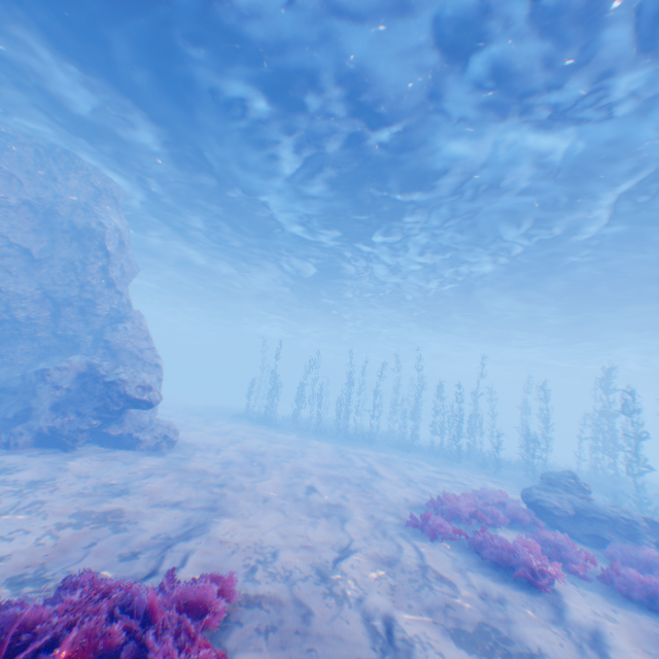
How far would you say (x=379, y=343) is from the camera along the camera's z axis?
53.1m

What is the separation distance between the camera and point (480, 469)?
22250mm

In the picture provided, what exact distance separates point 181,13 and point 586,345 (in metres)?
42.4

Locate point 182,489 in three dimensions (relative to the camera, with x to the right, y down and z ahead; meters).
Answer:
(-4.13, 4.51, 9.27)

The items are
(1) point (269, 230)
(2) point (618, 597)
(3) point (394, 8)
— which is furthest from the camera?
(1) point (269, 230)

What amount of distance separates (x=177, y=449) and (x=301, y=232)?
1360 cm

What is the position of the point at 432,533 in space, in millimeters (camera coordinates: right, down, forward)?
(2684, 5302, 8547)

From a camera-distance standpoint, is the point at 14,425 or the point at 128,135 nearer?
the point at 14,425

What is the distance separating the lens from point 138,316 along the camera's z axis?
16.8 m

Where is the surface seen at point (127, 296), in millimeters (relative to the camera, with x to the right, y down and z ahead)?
(-10525, -1741, 17141)

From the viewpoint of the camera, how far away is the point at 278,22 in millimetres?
8867

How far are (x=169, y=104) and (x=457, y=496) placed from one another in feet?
57.1

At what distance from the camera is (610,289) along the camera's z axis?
21.5 m

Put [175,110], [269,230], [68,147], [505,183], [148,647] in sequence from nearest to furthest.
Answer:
[148,647], [175,110], [505,183], [68,147], [269,230]

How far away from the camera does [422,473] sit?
17.5 metres

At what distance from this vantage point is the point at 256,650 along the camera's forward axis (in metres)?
4.06

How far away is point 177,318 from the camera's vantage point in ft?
198

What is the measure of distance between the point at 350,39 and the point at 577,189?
10512 mm

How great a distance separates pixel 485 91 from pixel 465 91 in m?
0.56

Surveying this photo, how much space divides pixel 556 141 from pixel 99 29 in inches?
584

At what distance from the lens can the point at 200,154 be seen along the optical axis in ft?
48.2

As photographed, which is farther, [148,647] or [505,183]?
[505,183]

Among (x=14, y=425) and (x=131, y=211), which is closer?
(x=14, y=425)
